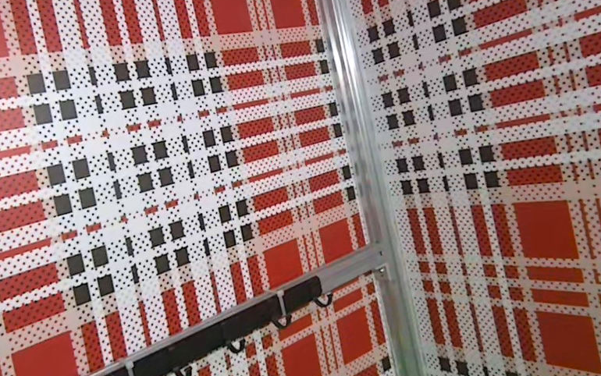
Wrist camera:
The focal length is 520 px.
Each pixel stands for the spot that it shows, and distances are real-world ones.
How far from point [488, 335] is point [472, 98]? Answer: 331 mm
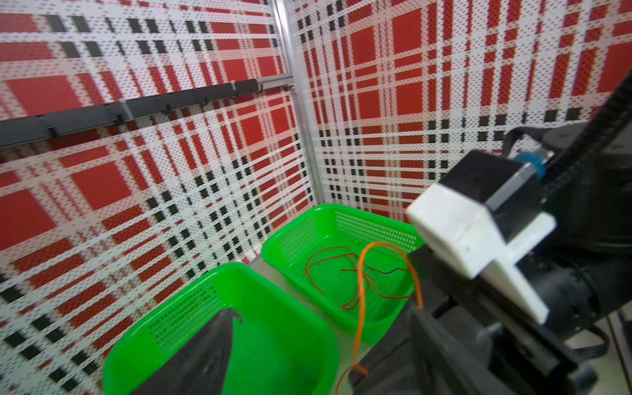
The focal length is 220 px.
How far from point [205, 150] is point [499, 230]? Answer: 619 mm
